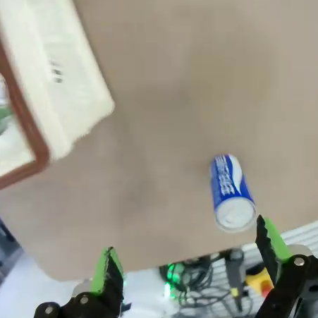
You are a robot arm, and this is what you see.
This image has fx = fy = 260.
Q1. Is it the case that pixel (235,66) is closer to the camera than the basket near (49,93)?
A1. Nope.

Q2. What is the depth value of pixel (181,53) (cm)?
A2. Roughly 34.3 centimetres from the viewpoint.

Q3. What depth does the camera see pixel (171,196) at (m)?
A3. Pixel (171,196) sits about 0.442 metres away.

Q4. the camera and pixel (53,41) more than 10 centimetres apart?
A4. Yep.

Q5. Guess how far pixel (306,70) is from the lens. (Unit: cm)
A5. Approximately 32.3 centimetres.

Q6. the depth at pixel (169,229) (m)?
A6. 0.474 metres from the camera.

